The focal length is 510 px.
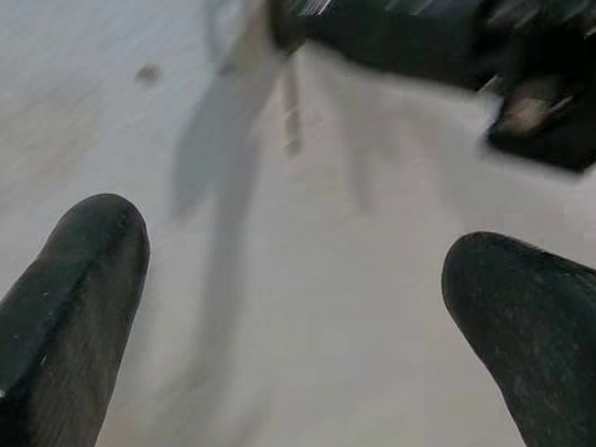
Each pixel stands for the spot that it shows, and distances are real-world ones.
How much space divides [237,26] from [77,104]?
0.069 meters

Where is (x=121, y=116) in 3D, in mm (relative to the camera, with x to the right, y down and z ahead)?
(-71, -43, 197)

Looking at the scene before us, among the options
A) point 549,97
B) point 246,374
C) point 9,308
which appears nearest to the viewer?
point 9,308

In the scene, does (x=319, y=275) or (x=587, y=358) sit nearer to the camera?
(x=587, y=358)

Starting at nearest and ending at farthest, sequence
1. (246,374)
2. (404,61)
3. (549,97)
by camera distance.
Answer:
(549,97), (404,61), (246,374)

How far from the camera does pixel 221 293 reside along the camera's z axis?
10.43 inches

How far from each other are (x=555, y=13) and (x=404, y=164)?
0.437 feet

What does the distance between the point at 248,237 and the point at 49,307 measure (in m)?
0.190

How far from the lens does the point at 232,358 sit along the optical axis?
0.292 metres

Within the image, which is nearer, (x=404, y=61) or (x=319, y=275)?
(x=404, y=61)

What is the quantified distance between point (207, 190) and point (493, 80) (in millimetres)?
129

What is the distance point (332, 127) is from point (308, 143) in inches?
0.52

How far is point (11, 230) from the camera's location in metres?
0.202

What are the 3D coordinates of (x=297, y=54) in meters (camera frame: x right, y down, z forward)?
(0.000, -0.071, 0.210)

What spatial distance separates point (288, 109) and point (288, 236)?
0.225 ft

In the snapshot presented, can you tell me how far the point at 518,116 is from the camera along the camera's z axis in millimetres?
149

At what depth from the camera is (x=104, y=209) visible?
0.297 feet

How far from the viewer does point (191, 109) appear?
207 mm

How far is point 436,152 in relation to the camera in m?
0.264

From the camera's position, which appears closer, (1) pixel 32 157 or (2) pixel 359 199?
(1) pixel 32 157

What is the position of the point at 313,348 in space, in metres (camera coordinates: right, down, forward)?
(0.009, 0.076, 0.312)

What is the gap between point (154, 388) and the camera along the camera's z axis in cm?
28.1

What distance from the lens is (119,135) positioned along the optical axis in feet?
0.658
